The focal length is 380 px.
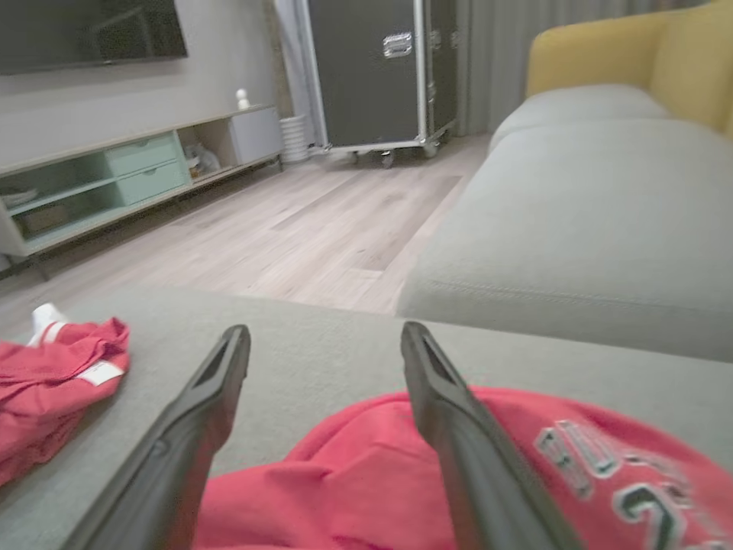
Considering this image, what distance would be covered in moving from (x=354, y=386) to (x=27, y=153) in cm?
228.6

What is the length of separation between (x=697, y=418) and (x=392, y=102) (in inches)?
96.43

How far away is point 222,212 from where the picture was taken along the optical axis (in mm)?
2177

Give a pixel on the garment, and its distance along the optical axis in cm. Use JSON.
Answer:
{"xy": [366, 488], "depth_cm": 13.8}

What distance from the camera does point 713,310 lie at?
1.340 ft

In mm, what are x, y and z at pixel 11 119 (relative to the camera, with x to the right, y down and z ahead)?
(-1687, -755, 1618)

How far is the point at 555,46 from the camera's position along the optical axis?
7.359 ft

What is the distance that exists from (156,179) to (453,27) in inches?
88.21

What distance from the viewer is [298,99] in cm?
361.1

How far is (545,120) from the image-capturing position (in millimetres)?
1464

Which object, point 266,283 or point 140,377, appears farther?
point 266,283

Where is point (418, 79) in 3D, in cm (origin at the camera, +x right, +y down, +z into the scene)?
(29.2, -112.0, 230.0)

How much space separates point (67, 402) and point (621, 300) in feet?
1.754

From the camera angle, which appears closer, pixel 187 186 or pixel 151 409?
pixel 151 409

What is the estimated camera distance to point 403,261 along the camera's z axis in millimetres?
1339

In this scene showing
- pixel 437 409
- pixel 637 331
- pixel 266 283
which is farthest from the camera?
pixel 266 283

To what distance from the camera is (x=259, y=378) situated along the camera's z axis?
0.295 metres

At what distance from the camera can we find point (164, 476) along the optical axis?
0.196ft
